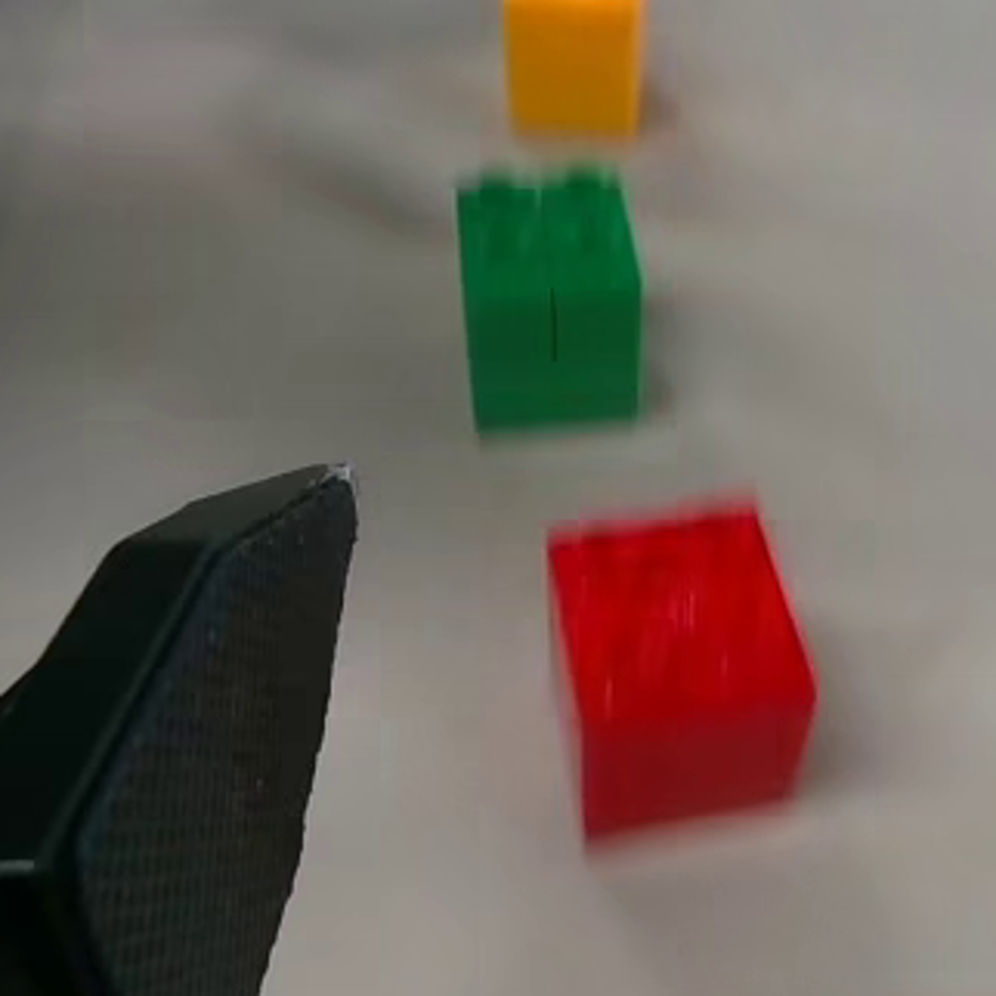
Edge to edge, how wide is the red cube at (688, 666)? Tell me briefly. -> Best guess: 29 millimeters.
